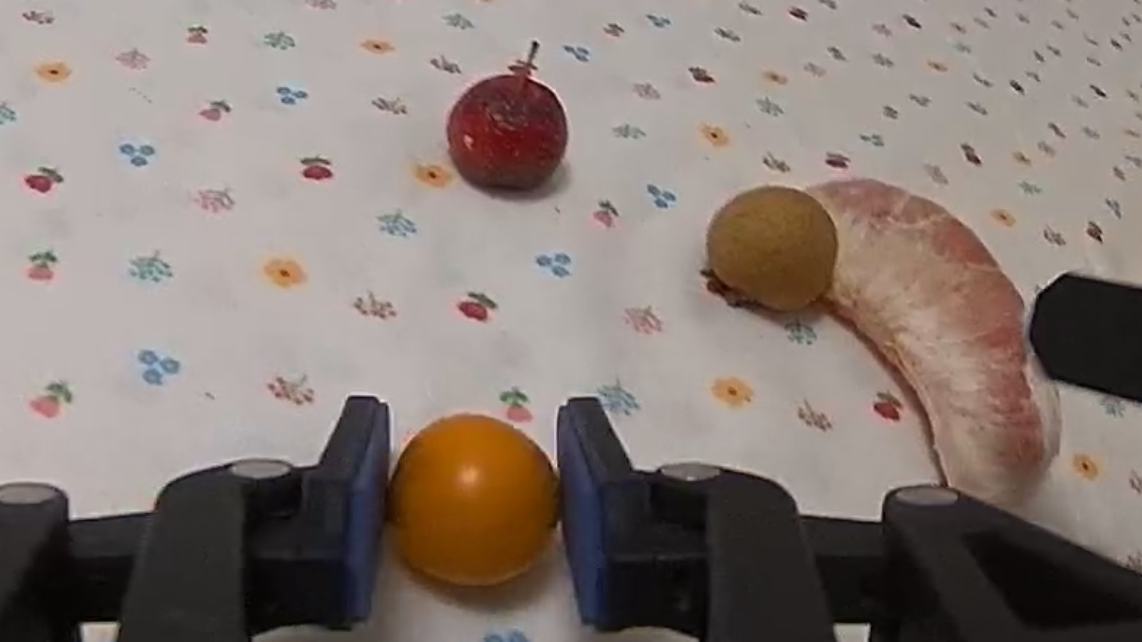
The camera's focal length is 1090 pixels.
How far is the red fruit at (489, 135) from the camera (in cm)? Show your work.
Actual size ≈ 2.6 cm
Opposite edges: (450, 153), (561, 105)
Apparent size = √((561 - 450)² + (153 - 105)²) = 121 px
Distance from the camera = focal length × actual size / apparent size = 1090 × 2.6 / 121 = 23.4 cm
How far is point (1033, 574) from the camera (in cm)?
8.3
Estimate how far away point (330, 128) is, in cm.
24.0
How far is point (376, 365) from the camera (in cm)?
18.9
